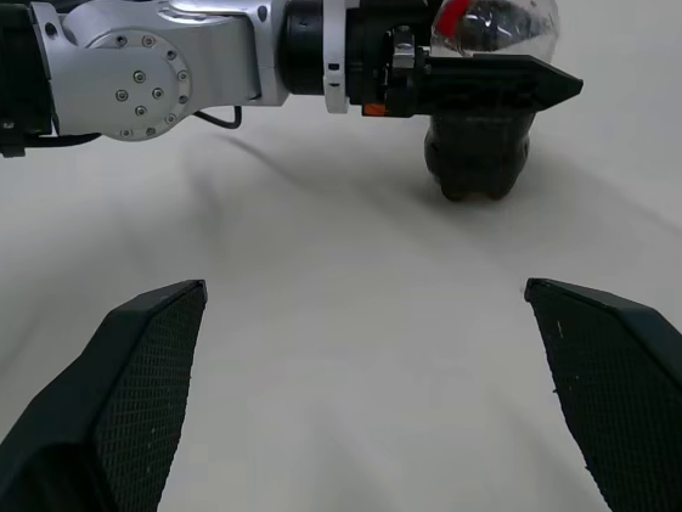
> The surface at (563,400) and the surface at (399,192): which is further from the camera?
surface at (399,192)
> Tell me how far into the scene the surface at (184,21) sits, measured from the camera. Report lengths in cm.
22
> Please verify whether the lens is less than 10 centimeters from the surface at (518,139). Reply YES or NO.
NO.
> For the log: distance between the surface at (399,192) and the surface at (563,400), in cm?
23
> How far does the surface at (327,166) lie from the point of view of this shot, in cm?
34
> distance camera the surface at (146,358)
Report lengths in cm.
7
